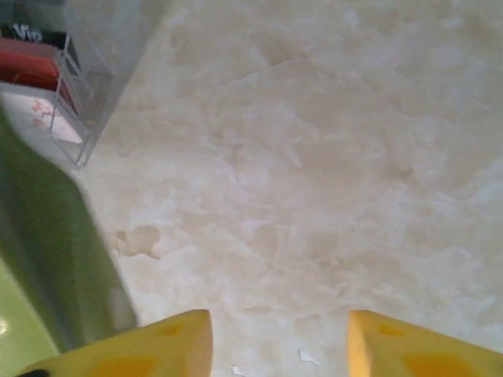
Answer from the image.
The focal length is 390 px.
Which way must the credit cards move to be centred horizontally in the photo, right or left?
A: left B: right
B
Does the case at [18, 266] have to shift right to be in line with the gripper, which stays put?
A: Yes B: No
A
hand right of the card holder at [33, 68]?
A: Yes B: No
A
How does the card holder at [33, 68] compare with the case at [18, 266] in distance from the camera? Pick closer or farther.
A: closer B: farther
B
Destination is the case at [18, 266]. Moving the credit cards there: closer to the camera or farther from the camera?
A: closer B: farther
A
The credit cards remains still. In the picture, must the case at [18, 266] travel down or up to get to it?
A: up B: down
A
